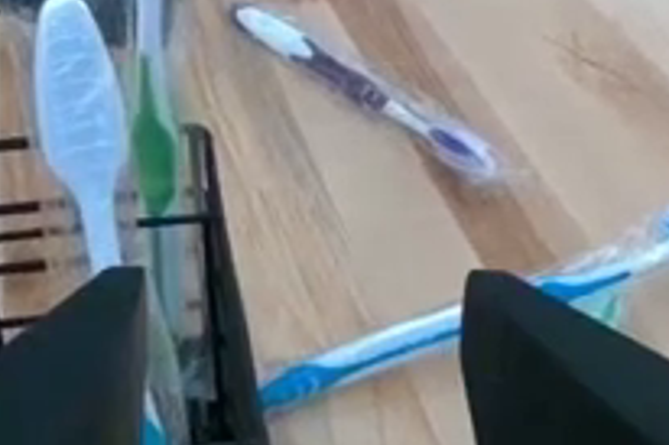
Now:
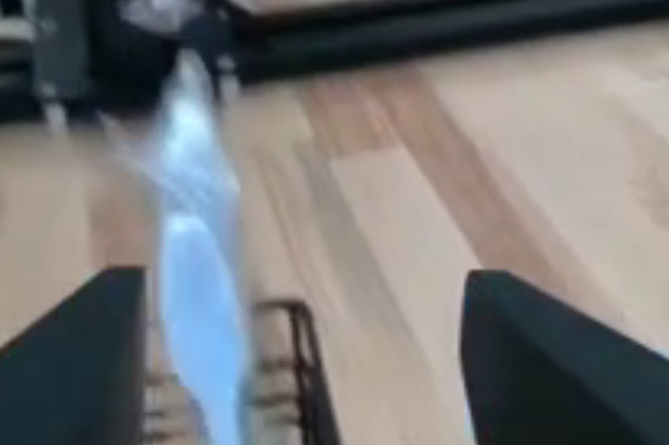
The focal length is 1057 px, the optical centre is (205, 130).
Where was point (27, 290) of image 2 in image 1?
out of view
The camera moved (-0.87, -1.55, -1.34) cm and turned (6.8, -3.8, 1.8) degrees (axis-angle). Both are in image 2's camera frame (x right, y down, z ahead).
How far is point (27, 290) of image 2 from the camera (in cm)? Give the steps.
In image 1: out of view, so can't triangulate
Depth by eye: about 49.5 cm
